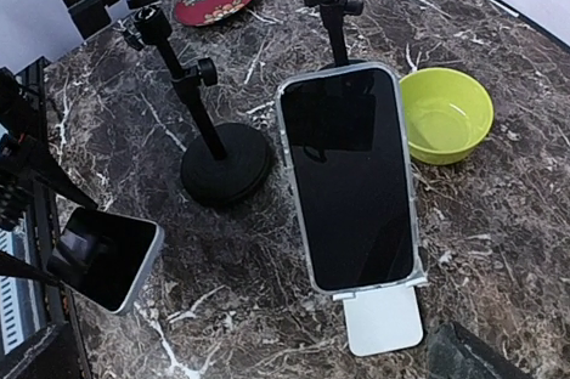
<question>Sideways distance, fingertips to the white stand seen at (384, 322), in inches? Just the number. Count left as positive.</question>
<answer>-4.7</answer>
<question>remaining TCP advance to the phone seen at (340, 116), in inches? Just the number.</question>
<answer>6.5</answer>
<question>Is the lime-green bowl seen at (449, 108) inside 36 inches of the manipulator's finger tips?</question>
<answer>yes</answer>
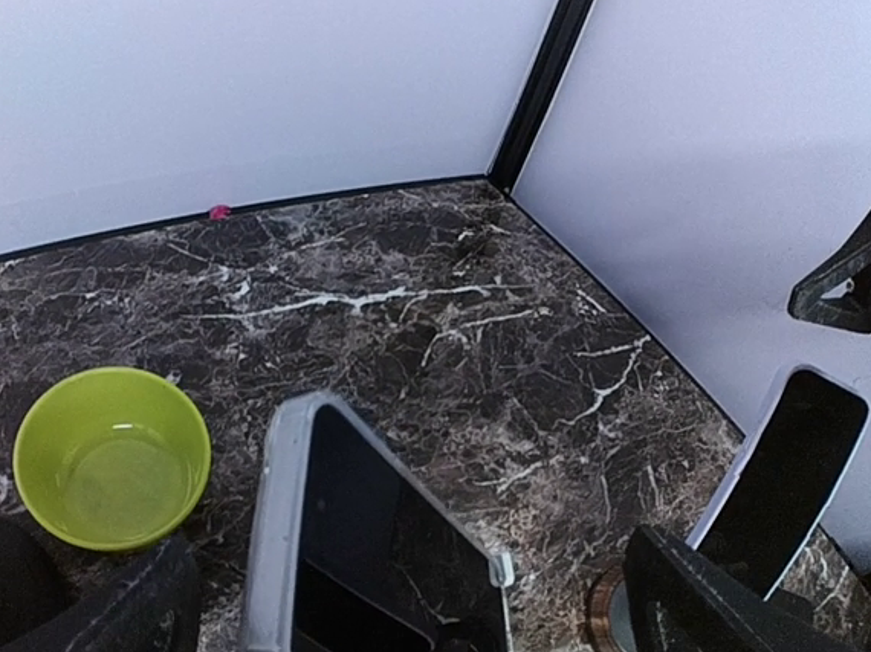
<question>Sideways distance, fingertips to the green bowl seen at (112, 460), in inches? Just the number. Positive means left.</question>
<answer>+7.1</answer>
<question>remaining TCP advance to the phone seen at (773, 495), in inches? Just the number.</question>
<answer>3.7</answer>
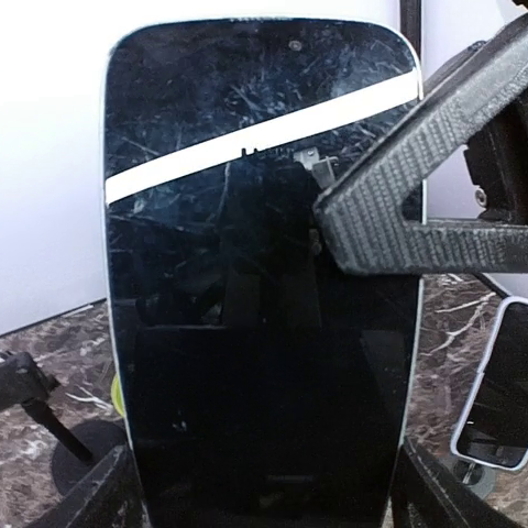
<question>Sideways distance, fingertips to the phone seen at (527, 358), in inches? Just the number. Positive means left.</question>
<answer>-8.6</answer>
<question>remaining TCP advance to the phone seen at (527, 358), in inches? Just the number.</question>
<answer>5.3</answer>
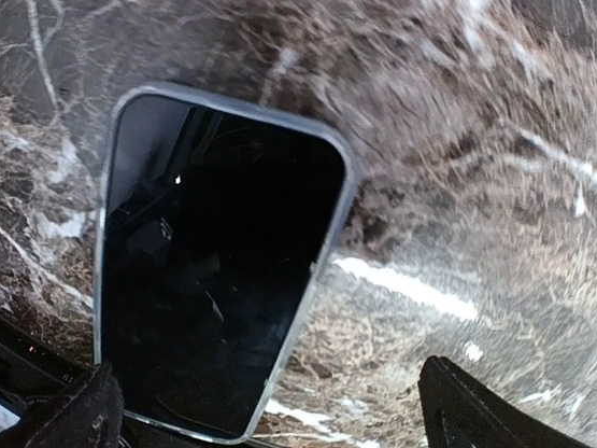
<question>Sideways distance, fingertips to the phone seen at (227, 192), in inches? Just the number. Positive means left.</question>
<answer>+0.5</answer>
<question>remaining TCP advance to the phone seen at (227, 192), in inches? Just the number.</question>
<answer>1.4</answer>
